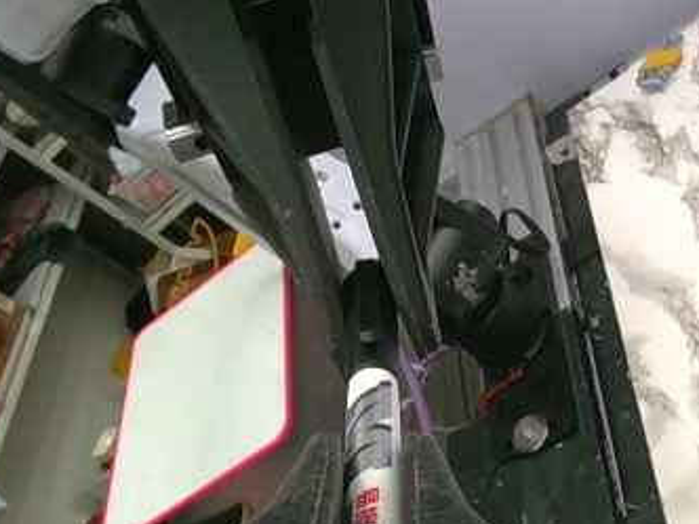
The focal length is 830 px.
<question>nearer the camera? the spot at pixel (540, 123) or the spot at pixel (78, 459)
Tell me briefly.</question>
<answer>The spot at pixel (540, 123), by the look of it.</answer>
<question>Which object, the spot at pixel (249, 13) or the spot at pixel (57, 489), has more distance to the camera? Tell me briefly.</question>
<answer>The spot at pixel (57, 489) is further.</answer>
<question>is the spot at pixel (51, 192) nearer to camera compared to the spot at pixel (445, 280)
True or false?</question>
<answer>False</answer>
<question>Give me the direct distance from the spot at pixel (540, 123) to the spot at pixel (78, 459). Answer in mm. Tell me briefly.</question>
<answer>I get 2024 mm.</answer>
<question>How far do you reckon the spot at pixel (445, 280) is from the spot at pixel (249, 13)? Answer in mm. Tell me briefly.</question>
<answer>Estimated: 373 mm.</answer>
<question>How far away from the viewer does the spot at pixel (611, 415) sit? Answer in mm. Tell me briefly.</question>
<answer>Estimated at 539 mm.</answer>
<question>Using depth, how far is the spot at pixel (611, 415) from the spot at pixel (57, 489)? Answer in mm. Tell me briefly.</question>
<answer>Approximately 2104 mm.</answer>
